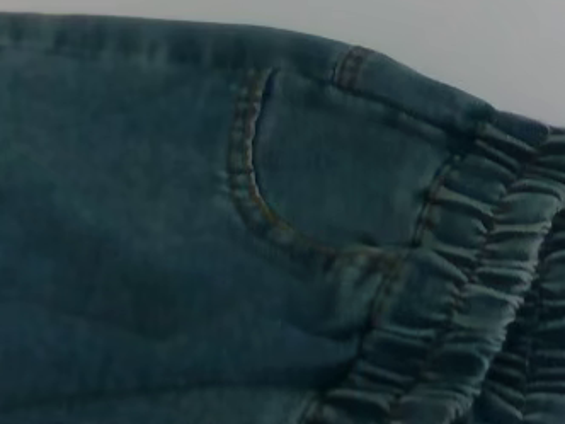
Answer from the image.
Please determine how far apart the waist at [470, 385] and pixel [186, 334] are. (Unit: cm) Answer in a sentence.
It's about 9.2 cm.
Is it the waist at [470, 385] or pixel [460, 84] that's closer to the camera? Tell me briefly.
Looks like the waist at [470, 385].
For this photo, is pixel [358, 111] or pixel [513, 421] closer to the camera? Answer in a sentence.
Pixel [513, 421] sits closer.
